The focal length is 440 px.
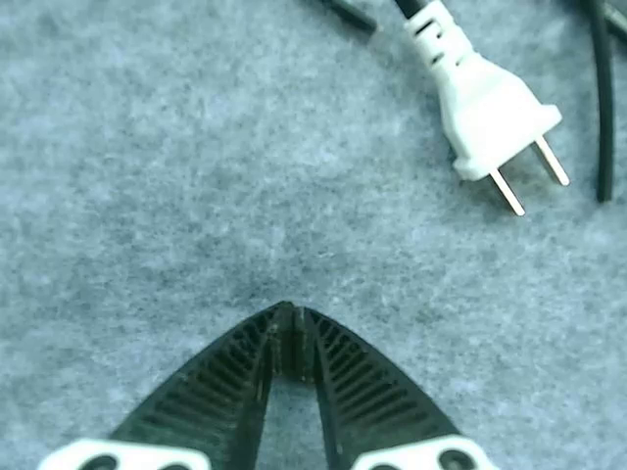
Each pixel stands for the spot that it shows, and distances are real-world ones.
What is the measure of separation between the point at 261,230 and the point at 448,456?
8.2cm

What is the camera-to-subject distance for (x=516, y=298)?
0.442 feet

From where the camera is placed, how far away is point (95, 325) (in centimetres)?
14.0

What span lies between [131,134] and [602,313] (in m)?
0.15

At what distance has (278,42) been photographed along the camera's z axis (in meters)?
0.13

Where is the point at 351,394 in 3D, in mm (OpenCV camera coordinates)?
(6, 33, 92)

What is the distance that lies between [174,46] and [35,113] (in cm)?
4.8

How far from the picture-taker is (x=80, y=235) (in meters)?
0.14

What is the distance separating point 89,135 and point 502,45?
0.413 ft

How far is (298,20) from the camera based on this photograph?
0.13 m

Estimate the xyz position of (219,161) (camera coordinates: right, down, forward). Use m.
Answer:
(-0.032, -0.023, 0.135)

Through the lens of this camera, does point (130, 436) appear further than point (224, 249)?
No

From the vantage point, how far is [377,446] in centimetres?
8.0

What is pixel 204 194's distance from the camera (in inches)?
5.34

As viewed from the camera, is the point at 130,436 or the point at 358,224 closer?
the point at 130,436

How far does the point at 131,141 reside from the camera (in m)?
0.14

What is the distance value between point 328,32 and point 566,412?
137 millimetres

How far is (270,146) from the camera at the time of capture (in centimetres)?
13.4

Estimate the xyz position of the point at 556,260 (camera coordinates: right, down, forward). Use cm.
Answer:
(7.0, 0.8, 13.3)

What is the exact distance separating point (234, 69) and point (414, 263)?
3.15 inches

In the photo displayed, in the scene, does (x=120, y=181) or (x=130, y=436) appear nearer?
(x=130, y=436)
